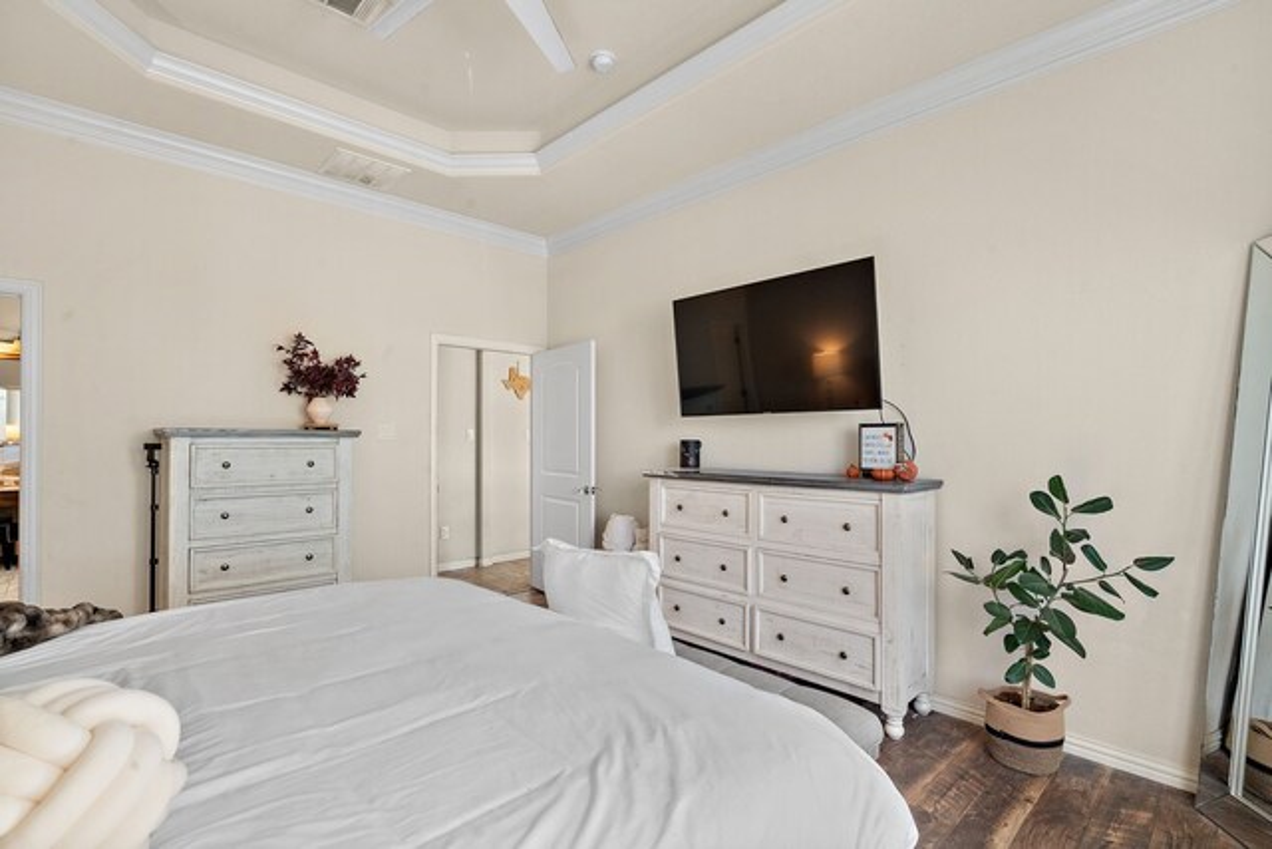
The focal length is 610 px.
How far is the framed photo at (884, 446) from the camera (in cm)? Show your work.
Opposite edges: (881, 422), (881, 469)
Real size: about 21.9 cm
Apparent size = 469 - 422 = 47 px
Distance = focal length * real size / apparent size = 610 * 21.9 / 47 = 284.2 cm
